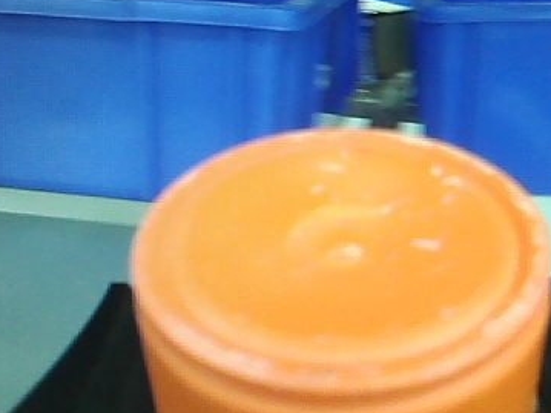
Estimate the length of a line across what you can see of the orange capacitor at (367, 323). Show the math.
True size ≈ 4.4 cm
Edges: (137, 323), (550, 323)
Size in pixels = 550 - 137 = 413 px
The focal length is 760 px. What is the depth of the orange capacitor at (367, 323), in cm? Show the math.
Distance from the camera = focal length * true size / size in pixels = 760 * 4.4 / 413 = 8.1 cm
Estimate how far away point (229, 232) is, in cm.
8.6
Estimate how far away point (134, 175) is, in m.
0.578
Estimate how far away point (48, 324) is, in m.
0.425
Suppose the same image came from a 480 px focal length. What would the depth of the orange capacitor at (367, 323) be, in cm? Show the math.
Distance from the camera = focal length * true size / size in pixels = 480 * 4.4 / 413 = 5.1 cm
